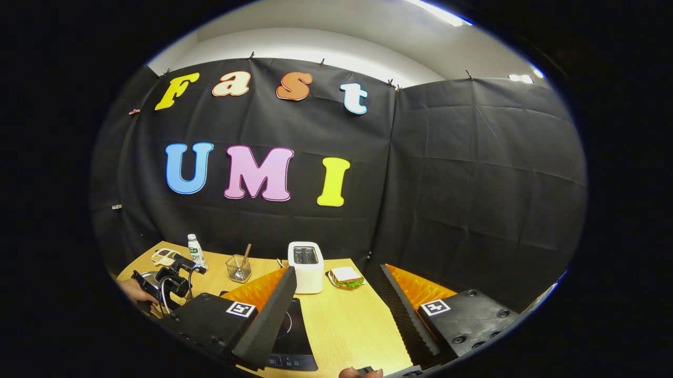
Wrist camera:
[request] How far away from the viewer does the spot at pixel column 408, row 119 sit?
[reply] Depth: 1034 mm.
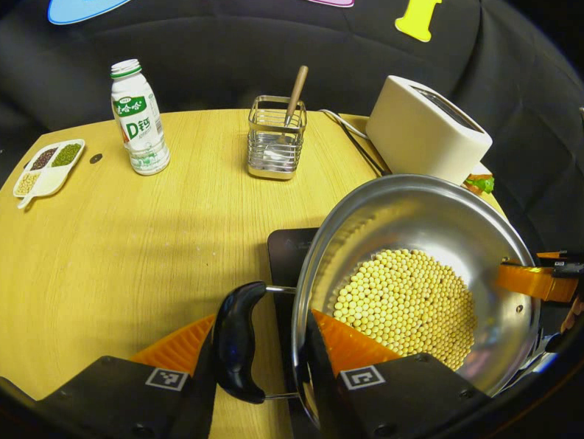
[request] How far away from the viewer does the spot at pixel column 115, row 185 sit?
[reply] Depth: 287 mm.
